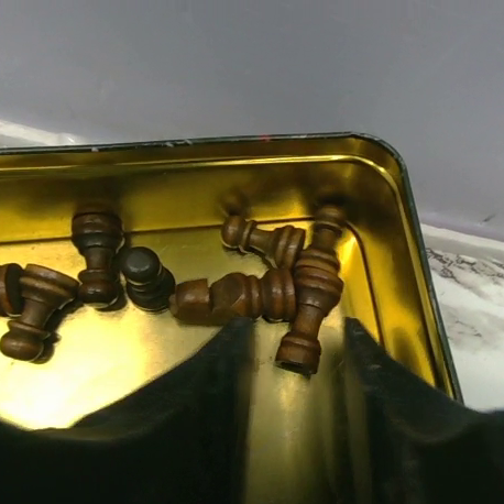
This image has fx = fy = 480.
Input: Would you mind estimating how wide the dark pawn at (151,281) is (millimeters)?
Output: 14 mm, roughly.
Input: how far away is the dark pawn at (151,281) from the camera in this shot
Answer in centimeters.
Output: Close to 14.3 cm.
